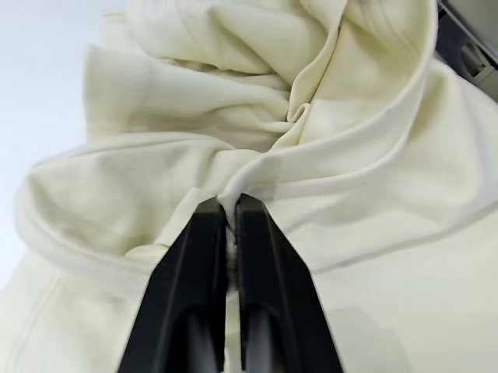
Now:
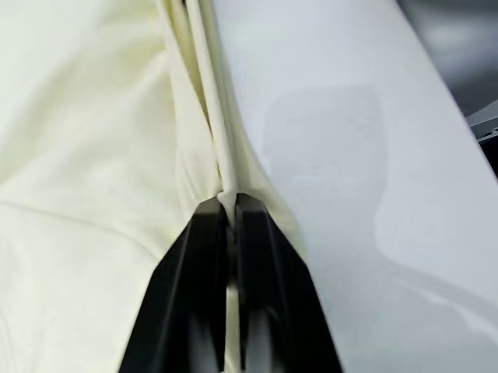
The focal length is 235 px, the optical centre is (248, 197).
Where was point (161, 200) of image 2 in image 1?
[368, 290]
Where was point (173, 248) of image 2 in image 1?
on the gripper
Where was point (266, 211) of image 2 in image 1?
on the gripper
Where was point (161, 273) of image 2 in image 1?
on the gripper
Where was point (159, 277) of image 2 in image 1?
on the gripper
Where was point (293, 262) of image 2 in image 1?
on the gripper
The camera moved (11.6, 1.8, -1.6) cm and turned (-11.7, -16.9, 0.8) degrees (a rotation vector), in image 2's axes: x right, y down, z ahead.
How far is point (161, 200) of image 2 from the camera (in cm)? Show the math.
Same point in image 1: (368, 290)
Lens distortion: small
Without the rotation = (368, 290) rotated by (11.7, 16.9, -0.8) degrees = (463, 250)
Disparity in x = 463 - 161 = 302 px
Pixels from centre = 463 - 248 = 215 px
Depth = (focal length · move right - pixels from centre · move ahead) / disparity = (235 · 11.6 - 215 · (-1.6)) / 302 = (2726 - (-344)) / 302 = 3070 / 302 = 10.2 cm
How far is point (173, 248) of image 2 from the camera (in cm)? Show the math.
Same point in image 1: it moves with the camera, so can't triangulate
Estimated depth ≈ 6.7 cm
